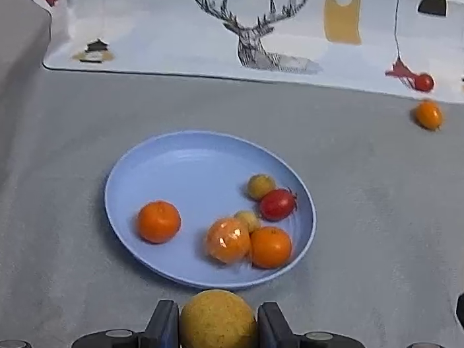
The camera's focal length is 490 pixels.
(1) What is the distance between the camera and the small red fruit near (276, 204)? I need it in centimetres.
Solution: Approximately 46 centimetres.
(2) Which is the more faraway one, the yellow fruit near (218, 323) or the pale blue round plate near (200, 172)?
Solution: My answer is the pale blue round plate.
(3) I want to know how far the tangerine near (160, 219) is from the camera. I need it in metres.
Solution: It's 0.41 metres away.
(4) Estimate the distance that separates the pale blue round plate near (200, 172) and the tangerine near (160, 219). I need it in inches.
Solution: Looks like 4 inches.
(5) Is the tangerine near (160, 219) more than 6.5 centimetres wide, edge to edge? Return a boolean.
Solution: False
